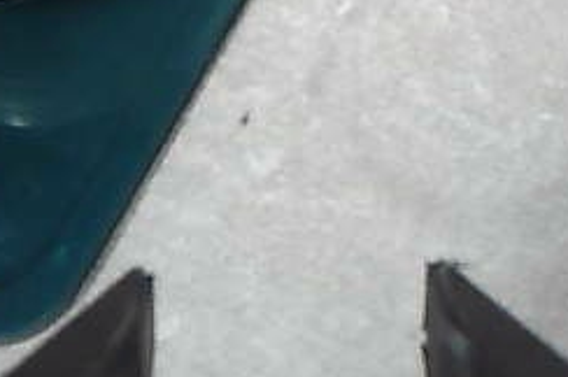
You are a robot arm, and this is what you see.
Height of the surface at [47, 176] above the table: 0 inches
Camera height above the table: 11 inches
